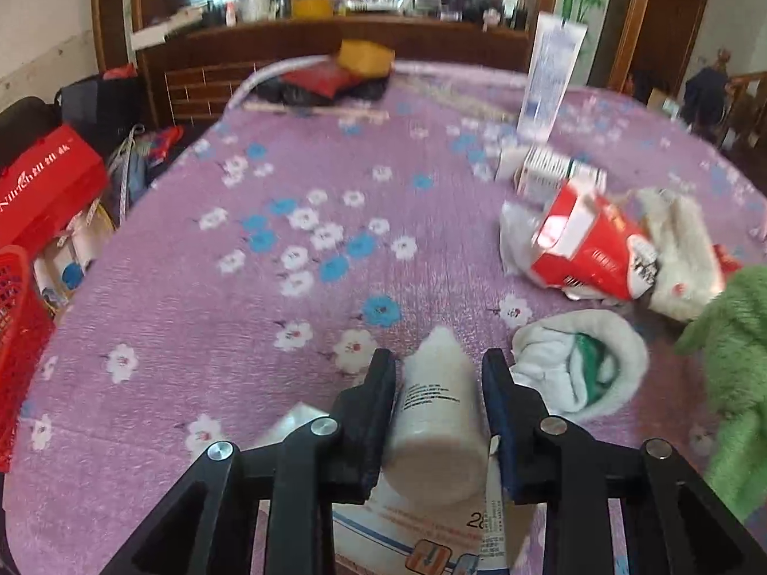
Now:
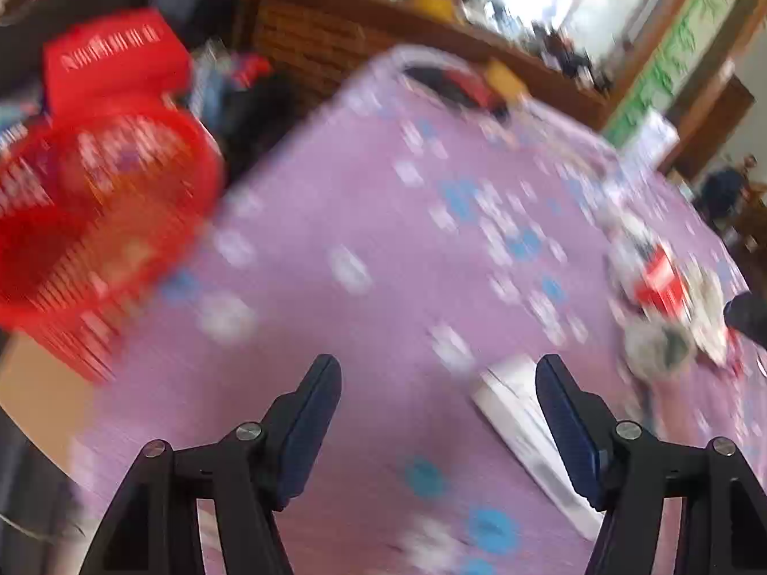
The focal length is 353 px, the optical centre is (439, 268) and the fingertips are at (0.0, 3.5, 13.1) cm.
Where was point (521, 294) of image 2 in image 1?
[319, 333]
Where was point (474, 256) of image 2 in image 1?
[261, 300]
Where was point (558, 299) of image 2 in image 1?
[385, 322]
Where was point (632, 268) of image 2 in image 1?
[520, 234]
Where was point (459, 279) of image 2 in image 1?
[230, 338]
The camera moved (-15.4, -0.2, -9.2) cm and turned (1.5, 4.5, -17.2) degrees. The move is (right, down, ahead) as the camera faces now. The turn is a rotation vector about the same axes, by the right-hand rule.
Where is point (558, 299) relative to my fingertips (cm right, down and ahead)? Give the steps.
Same point in image 1: (385, 322)
Lens distortion: small
With the camera's turn undone = (385, 322) rotated by (-1.5, -4.5, 17.2) degrees = (341, 309)
Disparity in x = 341 - 558 = -217 px
Pixels from centre = 341 - 439 = -98 px
Depth = (focal length * move right - pixels from centre * move ahead) / disparity = (353 * (-15.4) - (-98) * (-9.2)) / (-217) = (-5436.2 - 901.6) / (-217) = -6337.8 / (-217) = 29.2 cm
Right of the camera: about 10.3 cm
Down from the camera: about 2.7 cm
Offset = (right, down, depth) - fingertips = (10.3, 2.7, 29.2) - (0.0, 3.5, 13.1) = (10.3, -0.8, 16.1) cm
If I closed now, would that point be between the fingertips? no
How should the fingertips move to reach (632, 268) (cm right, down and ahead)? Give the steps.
Same point in image 1: (520, 234)
Lens distortion: too large to triangulate
Depth: about 31.0 cm
Right of the camera: about 18.9 cm
Down from the camera: about 0.0 cm
Offset = (right, down, depth) - fingertips = (18.9, 0.0, 31.0) - (0.0, 3.5, 13.1) = (18.9, -3.5, 17.9) cm
If I closed now, would that point be between the fingertips? no
